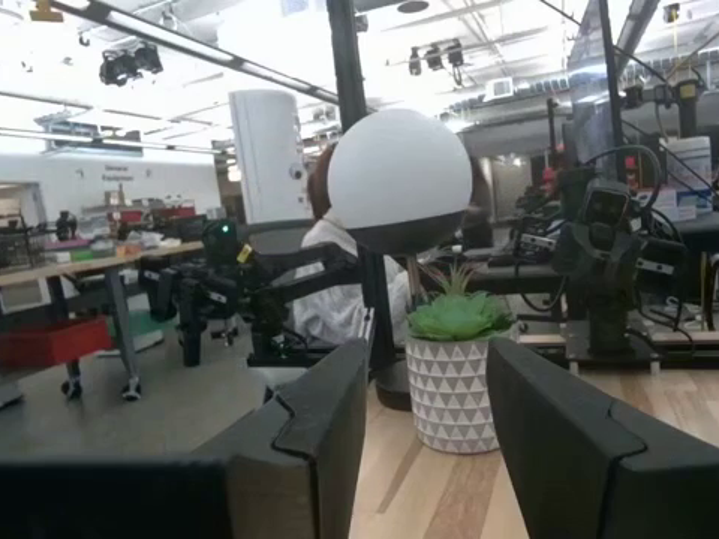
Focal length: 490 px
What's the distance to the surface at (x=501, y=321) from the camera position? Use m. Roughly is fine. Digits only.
0.52
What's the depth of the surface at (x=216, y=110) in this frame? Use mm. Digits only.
5294
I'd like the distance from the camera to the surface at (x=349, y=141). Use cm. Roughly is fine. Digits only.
62
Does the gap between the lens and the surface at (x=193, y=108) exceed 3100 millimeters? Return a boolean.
True
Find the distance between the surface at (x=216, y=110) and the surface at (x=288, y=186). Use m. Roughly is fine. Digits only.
1.92
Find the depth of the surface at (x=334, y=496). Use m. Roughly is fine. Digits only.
0.07
